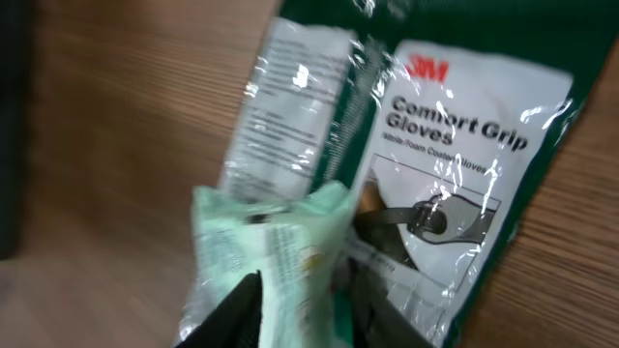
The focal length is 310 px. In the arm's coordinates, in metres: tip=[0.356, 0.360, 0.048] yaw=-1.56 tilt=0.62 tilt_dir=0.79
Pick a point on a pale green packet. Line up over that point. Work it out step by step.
Pale green packet: at (278, 238)
Spot straight below the gripper: (340, 263)
Gap right in the picture ≈ -0.019 m
Gap up in the picture ≈ 0.010 m
Picture right, in the arm's axes = (cos(yaw), sin(yaw)) = (cos(-1.56), sin(-1.56)) = (0.011, -1.000)
Picture up, in the arm's axes = (-sin(yaw), cos(yaw)) = (1.000, 0.011)
Move = gap right * picture right + gap up * picture up = -0.019 * (0.011, -1.000) + 0.010 * (1.000, 0.011) = (0.010, 0.019) m
Goal = tip + move = (0.356, 0.360) + (0.010, 0.019) = (0.366, 0.379) m
Distance to move = sqrt(0.010^2 + 0.019^2) = 0.021 m
Lined up to begin with (within 0.02 m)? 0.021 >= 0.02, so no
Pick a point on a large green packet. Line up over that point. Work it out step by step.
Large green packet: at (418, 96)
Spot straight below the gripper: (340, 263)
Gap right in the picture ≈ 0.026 m
Gap up in the picture ≈ 0.066 m
Picture right, in the arm's axes = (cos(yaw), sin(yaw)) = (cos(-1.56), sin(-1.56)) = (0.011, -1.000)
Picture up, in the arm's axes = (-sin(yaw), cos(yaw)) = (1.000, 0.011)
Move = gap right * picture right + gap up * picture up = 0.026 * (0.011, -1.000) + 0.066 * (1.000, 0.011) = (0.066, -0.025) m
Goal = tip + move = (0.356, 0.360) + (0.066, -0.025) = (0.422, 0.335) m
Distance to move = sqrt(0.066^2 + (-0.025)^2) = 0.071 m
Lined up to begin with (within 0.02 m)? 0.071 >= 0.02, so no
